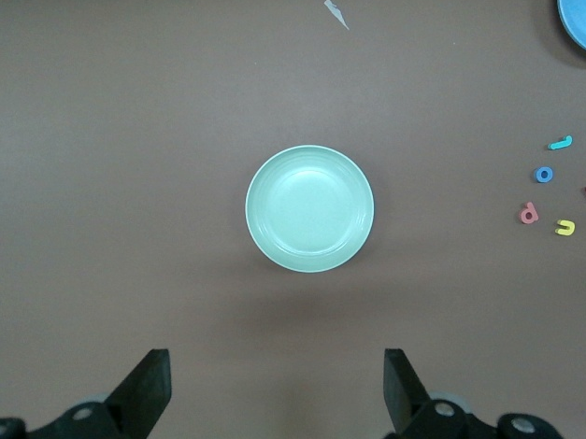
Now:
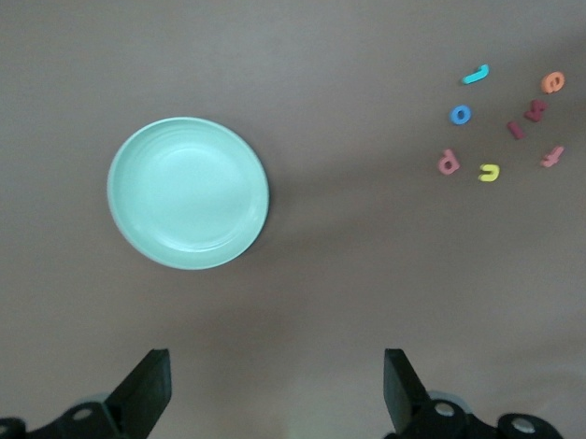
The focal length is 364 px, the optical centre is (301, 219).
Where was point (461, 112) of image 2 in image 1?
[544, 172]
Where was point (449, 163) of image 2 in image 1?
[529, 214]
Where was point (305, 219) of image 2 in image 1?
[397, 244]
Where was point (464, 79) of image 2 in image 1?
[550, 146]
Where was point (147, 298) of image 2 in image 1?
[251, 292]
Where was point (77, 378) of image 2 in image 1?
[175, 353]
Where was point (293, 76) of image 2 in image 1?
[407, 125]
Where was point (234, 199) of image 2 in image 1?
[341, 218]
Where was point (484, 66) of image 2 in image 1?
[568, 137]
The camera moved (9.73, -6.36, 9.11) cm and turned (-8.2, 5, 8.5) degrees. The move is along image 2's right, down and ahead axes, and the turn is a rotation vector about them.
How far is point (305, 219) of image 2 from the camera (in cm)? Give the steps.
In image 1: (397, 244)
Lens distortion: small
Without the rotation = (397, 244) rotated by (8.2, -5, -8.5) degrees = (363, 180)
Parallax in x = 363 - 305 = 58 px
Pixels from centre = 363 - 301 = 62 px
Depth = (focal length * move right - pixels from centre * move ahead) / parallax = (364 * 9.73 - 62 * 9.11) / 58 = (3541.72 - 564.82) / 58 = 2976.9 / 58 = 51.3 cm
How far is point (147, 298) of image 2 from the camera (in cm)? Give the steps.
In image 1: (251, 292)
Lens distortion: small
Without the rotation = (251, 292) rotated by (8.2, -5, -8.5) degrees = (227, 249)
Parallax in x = 227 - 147 = 80 px
Pixels from centre = 227 - 301 = -74 px
Depth = (focal length * move right - pixels from centre * move ahead) / parallax = (364 * 9.73 - (-74) * 9.11) / 80 = (3541.72 - (-674.14)) / 80 = 4215.86 / 80 = 52.7 cm
